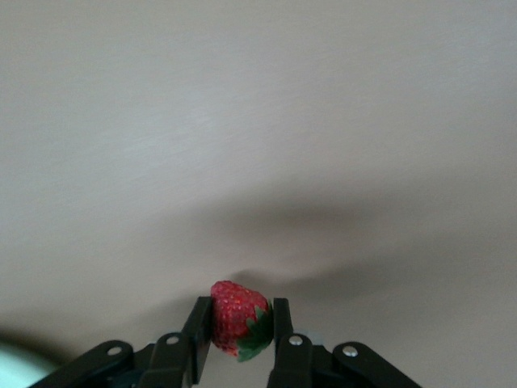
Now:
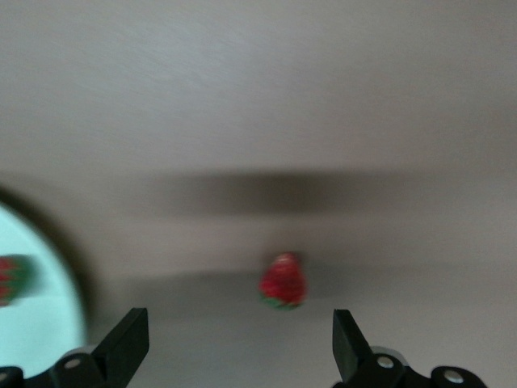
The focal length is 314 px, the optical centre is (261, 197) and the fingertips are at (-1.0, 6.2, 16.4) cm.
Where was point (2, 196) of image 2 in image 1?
[6, 339]
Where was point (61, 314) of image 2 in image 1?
out of view
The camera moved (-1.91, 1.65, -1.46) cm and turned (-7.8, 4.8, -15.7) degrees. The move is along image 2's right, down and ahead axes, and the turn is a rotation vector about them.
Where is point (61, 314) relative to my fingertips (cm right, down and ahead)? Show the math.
Match in image 1: out of view, so can't triangulate
Depth by eye ~ 21.4 cm
Right of the camera = (x - centre x) * depth / focal length = (61 - 261) * 21.4 / 314 = -13.6 cm
Down from the camera = (y - centre y) * depth / focal length = (314 - 197) * 21.4 / 314 = 8.0 cm
From the fingertips = (right, down, depth) - fingertips = (-13.6, 8.0, 21.4) - (-1.0, 6.2, 16.4) = (-12.6, 1.8, 5.0) cm
Would closing now pinch that exact spot? no
